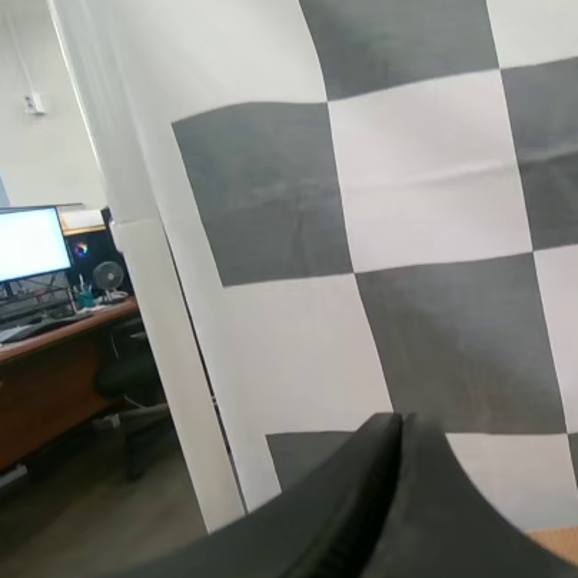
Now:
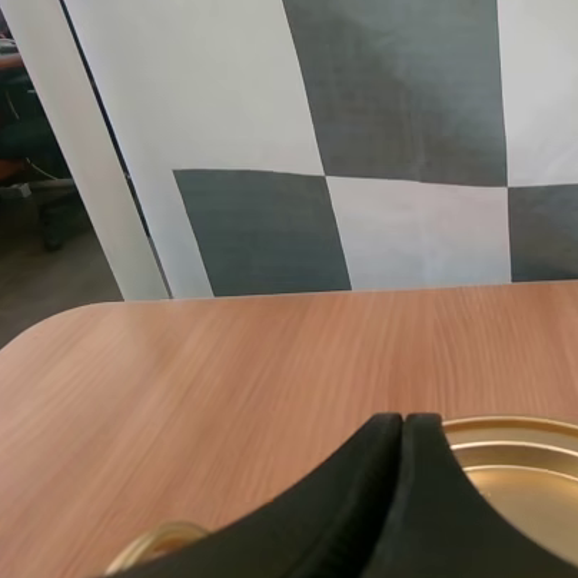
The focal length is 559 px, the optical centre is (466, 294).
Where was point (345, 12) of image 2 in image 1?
[412, 301]
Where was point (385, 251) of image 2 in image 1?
hidden
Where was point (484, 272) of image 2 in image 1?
[556, 515]
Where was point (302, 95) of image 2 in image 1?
[378, 368]
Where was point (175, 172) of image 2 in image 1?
[267, 436]
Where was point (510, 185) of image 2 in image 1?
[569, 431]
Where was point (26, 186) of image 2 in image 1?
[116, 416]
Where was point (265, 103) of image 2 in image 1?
[347, 377]
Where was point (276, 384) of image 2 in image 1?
out of view
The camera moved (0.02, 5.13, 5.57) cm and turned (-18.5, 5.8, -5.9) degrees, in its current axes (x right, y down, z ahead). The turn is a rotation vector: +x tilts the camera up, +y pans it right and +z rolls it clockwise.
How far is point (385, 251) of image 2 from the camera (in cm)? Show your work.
Match in image 1: hidden, so can't triangulate
Estimated depth ≈ 50.5 cm
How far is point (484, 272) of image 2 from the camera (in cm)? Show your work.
Match in image 1: (556, 515)
Lens distortion: small
Without the rotation = (556, 515) rotated by (18.5, -5.8, 5.9) degrees = (482, 328)
Parallax in y = 328 − 272 = 56 px
Pixels from centre = 328 − 294 = 34 px
Depth = (focal length × move down − pixels from centre × move ahead) ÷ parallax = (559 × 5.13 − 34 × 5.57) ÷ 56 = (2867.67 − 189.38) ÷ 56 = 2678.29 ÷ 56 = 47.8 cm
